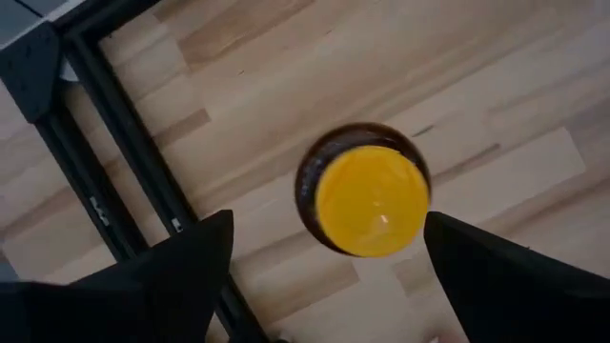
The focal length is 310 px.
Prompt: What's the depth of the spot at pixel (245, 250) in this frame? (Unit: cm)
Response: 27.4

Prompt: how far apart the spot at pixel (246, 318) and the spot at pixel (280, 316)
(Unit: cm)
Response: 3.2

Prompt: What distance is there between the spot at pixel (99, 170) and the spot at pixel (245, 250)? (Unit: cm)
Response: 14.1

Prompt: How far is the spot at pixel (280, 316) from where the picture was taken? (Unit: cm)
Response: 27.8

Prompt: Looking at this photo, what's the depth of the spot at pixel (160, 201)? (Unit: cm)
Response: 25.0

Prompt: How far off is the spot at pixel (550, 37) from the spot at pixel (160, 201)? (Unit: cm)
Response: 33.6

